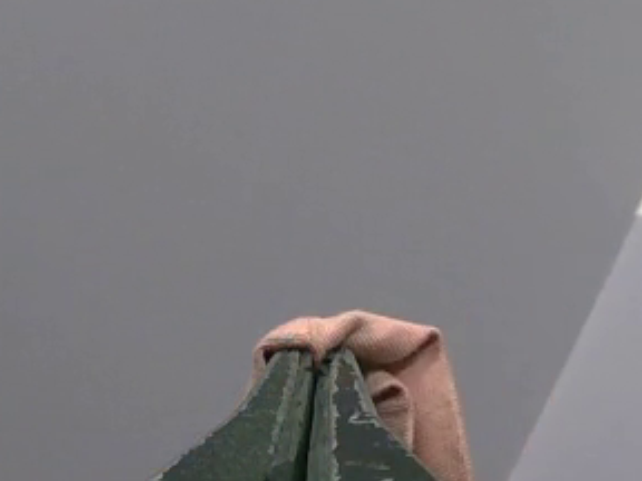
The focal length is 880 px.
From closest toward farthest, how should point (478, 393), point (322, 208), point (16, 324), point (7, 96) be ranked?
point (7, 96), point (16, 324), point (322, 208), point (478, 393)

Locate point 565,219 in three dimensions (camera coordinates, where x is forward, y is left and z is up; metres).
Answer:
(1.025, -0.290, 0.025)

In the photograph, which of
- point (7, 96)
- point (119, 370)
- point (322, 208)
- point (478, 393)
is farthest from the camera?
point (478, 393)

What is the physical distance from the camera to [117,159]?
2.360 feet

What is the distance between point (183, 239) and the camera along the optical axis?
2.532 ft

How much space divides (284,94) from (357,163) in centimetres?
10.8

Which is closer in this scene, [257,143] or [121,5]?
[121,5]

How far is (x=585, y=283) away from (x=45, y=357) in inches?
26.00

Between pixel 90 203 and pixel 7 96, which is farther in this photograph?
pixel 90 203

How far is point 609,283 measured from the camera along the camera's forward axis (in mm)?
1109

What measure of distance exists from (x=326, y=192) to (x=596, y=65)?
37.1cm

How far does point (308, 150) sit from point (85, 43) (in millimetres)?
224

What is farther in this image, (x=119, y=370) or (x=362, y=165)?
(x=362, y=165)

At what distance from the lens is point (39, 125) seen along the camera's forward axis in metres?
0.680

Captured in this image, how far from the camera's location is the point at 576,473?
105.3cm

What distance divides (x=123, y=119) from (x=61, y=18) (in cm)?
9.1

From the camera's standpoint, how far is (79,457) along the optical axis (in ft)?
2.562

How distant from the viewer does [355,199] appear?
0.855 meters

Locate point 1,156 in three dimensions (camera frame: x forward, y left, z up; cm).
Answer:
(67.3, 24.2, 6.3)

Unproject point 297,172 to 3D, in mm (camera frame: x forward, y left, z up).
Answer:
(812, 21, 62)

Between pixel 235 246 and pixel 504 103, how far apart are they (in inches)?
13.15

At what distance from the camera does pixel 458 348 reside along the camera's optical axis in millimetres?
995

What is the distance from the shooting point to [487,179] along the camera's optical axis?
939 millimetres
